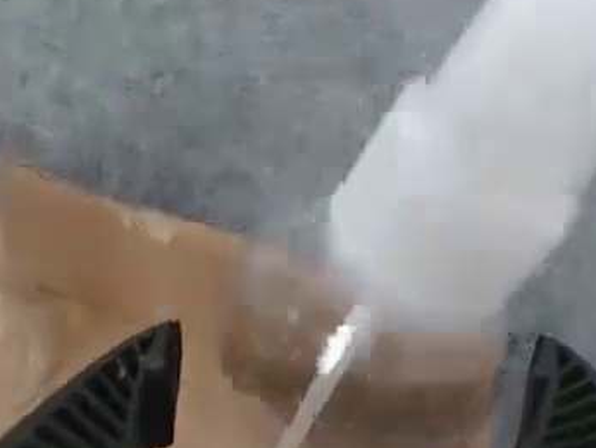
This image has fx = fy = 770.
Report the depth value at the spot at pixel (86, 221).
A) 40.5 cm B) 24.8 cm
B)
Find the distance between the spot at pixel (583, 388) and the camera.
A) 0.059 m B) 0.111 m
B)
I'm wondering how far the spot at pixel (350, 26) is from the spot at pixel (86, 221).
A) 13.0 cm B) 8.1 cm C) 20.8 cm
C)
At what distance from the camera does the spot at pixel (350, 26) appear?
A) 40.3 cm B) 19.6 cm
A)
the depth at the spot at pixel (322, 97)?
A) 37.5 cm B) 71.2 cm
A)
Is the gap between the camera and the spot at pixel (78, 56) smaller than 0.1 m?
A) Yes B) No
B)
